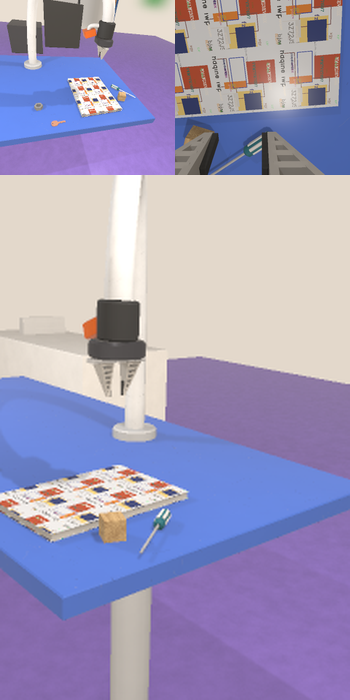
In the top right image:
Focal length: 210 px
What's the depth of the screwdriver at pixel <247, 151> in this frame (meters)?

Roughly 0.267 m.

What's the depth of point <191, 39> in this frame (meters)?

Roughly 0.223 m.

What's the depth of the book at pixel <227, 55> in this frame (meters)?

Roughly 0.228 m.

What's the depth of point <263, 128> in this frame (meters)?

Roughly 0.273 m.

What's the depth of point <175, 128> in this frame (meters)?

Roughly 0.275 m.

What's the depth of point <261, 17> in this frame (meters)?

Roughly 0.214 m.

